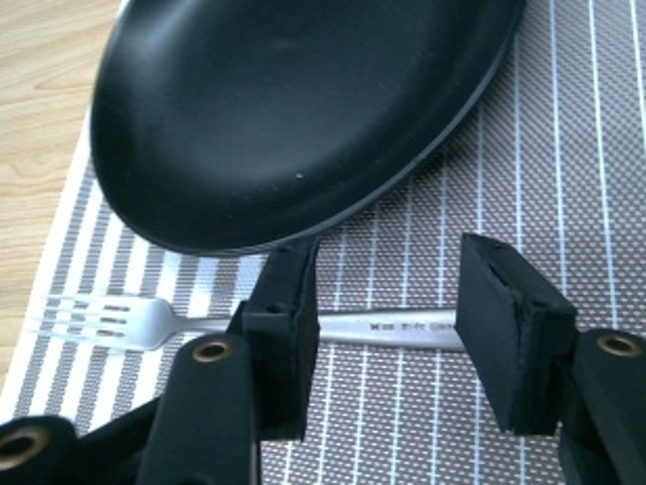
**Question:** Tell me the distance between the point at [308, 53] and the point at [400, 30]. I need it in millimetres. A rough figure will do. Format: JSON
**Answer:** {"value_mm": 43}

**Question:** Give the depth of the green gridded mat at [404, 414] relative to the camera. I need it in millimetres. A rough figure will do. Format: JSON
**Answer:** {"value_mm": null}

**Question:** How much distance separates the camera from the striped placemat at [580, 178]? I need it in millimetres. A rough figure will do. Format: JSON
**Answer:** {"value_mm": 140}

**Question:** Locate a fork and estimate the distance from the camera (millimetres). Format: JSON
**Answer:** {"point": [149, 322], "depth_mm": 203}

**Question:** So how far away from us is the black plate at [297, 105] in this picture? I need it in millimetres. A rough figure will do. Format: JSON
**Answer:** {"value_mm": 197}

